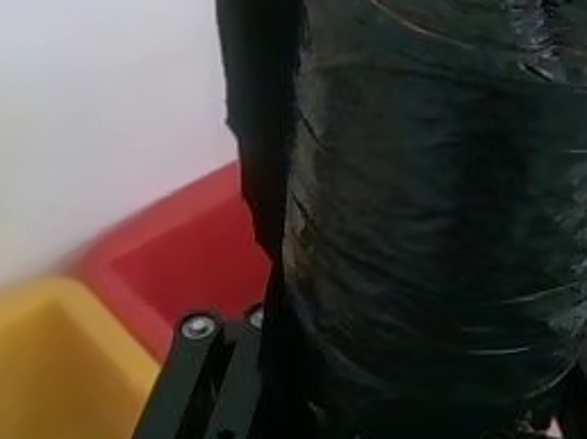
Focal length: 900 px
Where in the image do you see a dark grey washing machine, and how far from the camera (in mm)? I don't see the dark grey washing machine anywhere in the frame.
